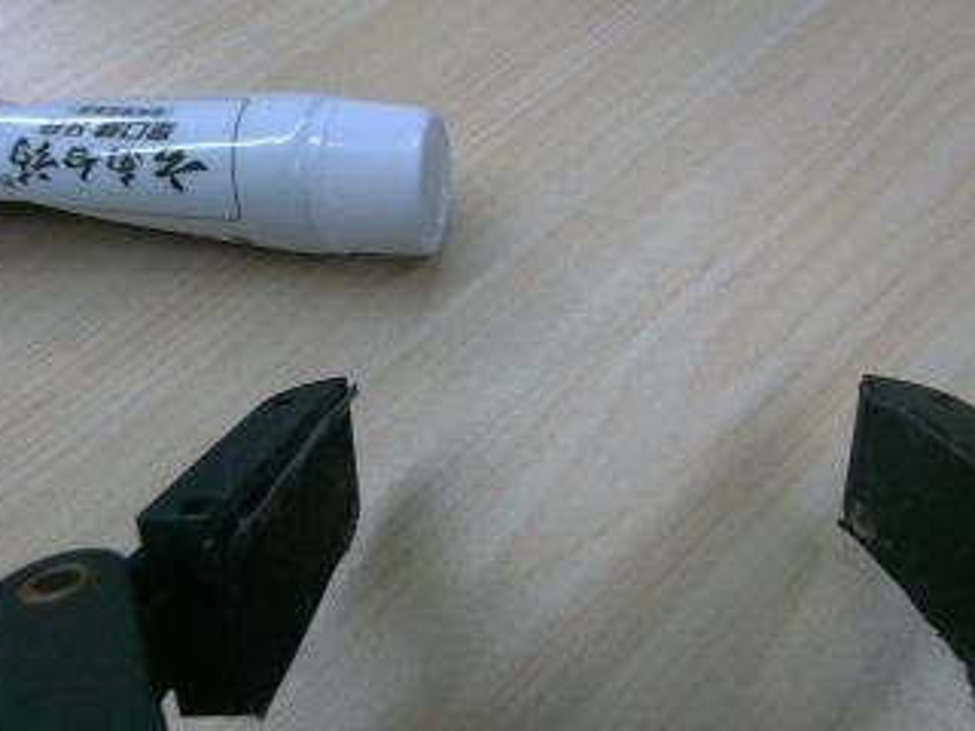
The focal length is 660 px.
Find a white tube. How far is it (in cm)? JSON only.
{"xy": [312, 175], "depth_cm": 11.2}
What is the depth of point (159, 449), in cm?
11.7
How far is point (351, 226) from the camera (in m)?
0.117
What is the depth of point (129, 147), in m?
0.111
